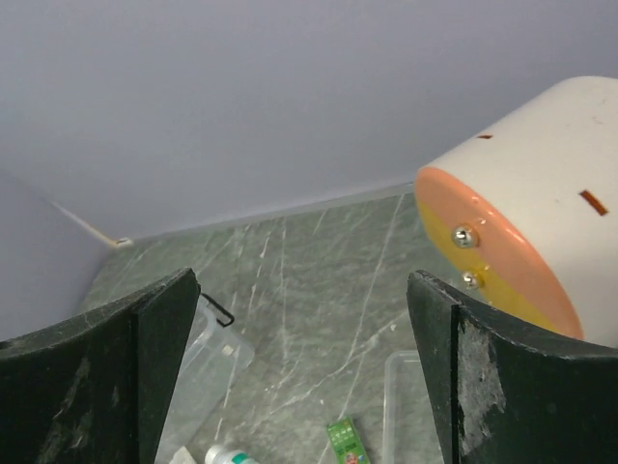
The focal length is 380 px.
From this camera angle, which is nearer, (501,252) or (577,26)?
(501,252)

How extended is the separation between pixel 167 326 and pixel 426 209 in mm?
356

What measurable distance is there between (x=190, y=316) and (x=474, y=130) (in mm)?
567

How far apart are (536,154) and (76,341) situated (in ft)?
1.085

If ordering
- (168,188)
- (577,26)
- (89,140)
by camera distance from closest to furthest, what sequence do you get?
(577,26) < (89,140) < (168,188)

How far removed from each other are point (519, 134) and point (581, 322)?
0.160m

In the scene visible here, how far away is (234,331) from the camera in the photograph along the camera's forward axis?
0.654 metres

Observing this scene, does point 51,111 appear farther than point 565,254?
Yes

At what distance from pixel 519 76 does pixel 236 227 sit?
58.7cm

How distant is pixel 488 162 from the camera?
0.318m

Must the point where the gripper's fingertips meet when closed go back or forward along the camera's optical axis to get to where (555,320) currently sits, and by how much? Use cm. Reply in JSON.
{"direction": "forward", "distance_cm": 14.3}

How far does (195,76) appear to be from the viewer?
58.6 cm

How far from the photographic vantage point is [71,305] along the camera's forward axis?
909 millimetres

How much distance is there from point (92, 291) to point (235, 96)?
635mm

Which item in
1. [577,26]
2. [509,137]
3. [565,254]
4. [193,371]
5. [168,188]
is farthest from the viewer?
[168,188]

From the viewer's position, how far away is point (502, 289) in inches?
13.67

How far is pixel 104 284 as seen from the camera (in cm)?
91.1

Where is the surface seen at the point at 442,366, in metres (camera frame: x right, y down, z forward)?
(0.036, 0.039, 0.107)

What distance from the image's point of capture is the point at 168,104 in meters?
0.637

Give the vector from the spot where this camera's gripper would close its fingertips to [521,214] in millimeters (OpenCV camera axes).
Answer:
(155, -28, 130)

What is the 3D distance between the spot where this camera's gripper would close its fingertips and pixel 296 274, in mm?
528

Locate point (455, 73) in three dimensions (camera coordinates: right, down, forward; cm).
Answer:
(19.3, -21.5, 52.3)

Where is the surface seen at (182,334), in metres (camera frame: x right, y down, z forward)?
(-0.047, 0.037, 0.134)

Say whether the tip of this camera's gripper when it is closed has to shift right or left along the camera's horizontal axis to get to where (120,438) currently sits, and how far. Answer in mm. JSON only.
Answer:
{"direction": "left", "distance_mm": 45}

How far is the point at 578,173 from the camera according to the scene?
0.282 metres

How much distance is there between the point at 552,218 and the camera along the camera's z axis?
0.273 metres

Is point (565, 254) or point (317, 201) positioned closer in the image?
point (565, 254)
